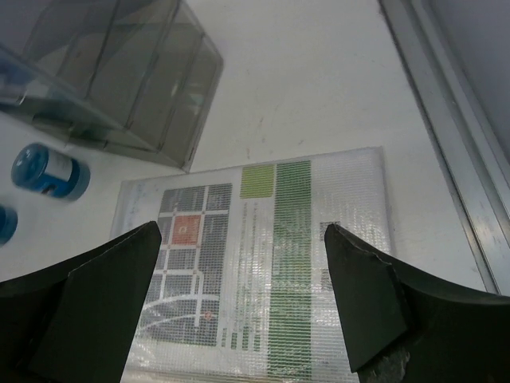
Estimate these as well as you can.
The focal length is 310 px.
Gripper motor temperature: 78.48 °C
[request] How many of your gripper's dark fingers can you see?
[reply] Two
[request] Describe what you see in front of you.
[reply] A flat, pale rectangular item printed with a dark grid, an orange-red square and green bands lies on a whitish surface between my two dark gripper fingers. A clear, greyish box stands at the upper left, with small blue rounded objects near it. A grey metallic strip runs along the right side.
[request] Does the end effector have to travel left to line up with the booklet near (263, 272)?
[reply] nope
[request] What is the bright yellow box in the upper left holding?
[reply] That box isn't yellow; it's clear and greyish.
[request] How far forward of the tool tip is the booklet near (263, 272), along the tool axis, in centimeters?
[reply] 5.9
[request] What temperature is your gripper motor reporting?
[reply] 78.48 °C
